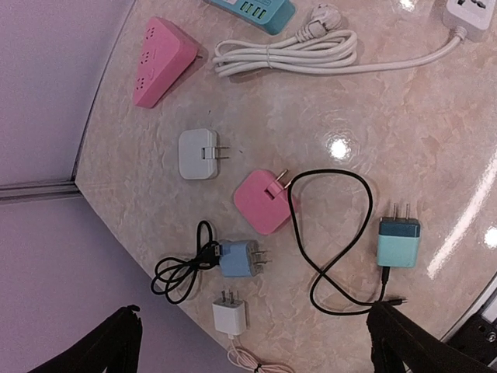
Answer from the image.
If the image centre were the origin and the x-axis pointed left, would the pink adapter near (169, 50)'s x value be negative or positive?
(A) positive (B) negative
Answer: A
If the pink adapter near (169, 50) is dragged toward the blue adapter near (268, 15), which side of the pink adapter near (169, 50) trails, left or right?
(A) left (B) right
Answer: A
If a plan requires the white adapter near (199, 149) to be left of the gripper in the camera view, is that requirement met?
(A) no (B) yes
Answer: B
